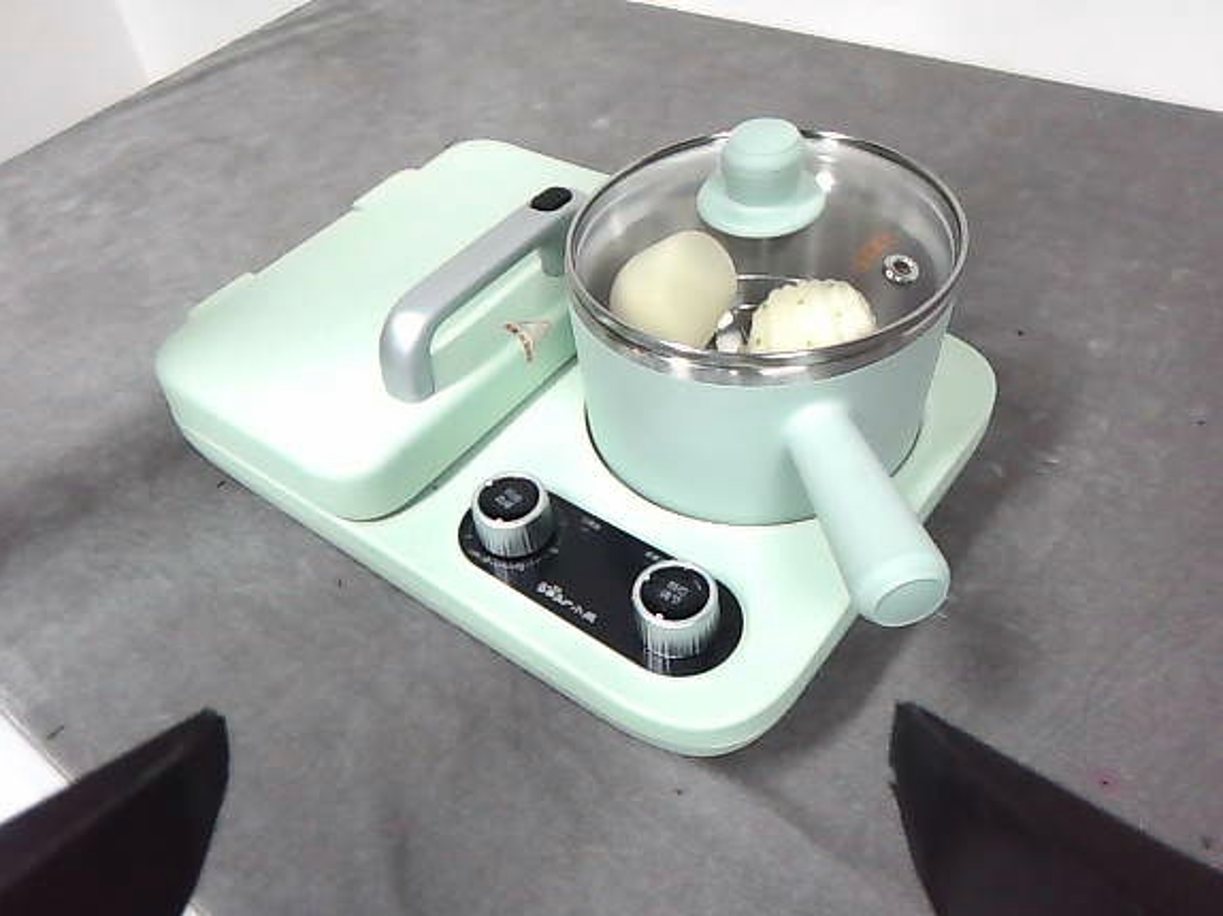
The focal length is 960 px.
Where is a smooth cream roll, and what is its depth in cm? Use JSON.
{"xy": [674, 284], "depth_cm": 41.7}
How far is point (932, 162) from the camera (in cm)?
66.7
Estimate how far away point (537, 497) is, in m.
0.404
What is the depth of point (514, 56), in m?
0.863
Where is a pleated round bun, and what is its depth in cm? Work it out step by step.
Position in the image: (812, 318)
Endpoints: (752, 319), (869, 310)
Size in pixels = √((869 − 752)² + (319 − 310)²) = 117 px
Real size ≈ 4.6 cm
Depth = focal length × real size / size in pixels = 960 × 4.6 / 117 = 37.7 cm
